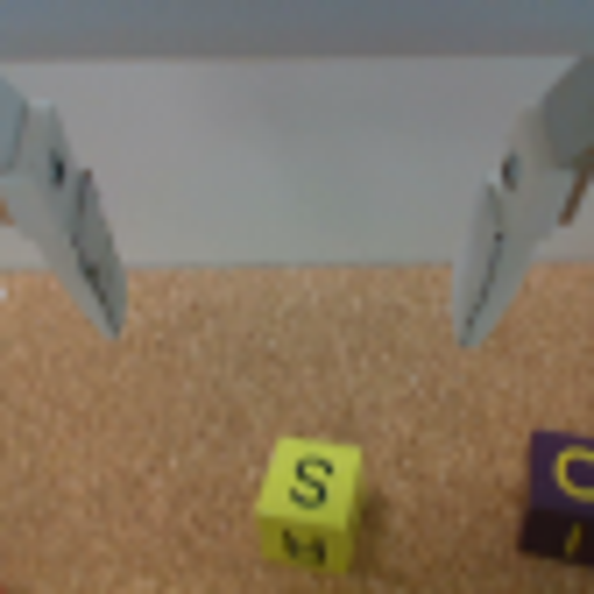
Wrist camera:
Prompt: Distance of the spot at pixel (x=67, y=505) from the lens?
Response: Approx. 31.6 centimeters

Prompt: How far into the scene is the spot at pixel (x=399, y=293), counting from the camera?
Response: Approx. 40.3 centimeters

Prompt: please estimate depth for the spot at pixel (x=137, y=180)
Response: Approx. 41.3 centimeters

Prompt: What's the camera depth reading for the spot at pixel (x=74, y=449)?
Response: Approx. 33.8 centimeters

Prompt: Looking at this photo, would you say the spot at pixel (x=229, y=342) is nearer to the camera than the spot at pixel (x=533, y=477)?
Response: No

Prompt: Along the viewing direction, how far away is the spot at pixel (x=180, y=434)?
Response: Approx. 34.1 centimeters

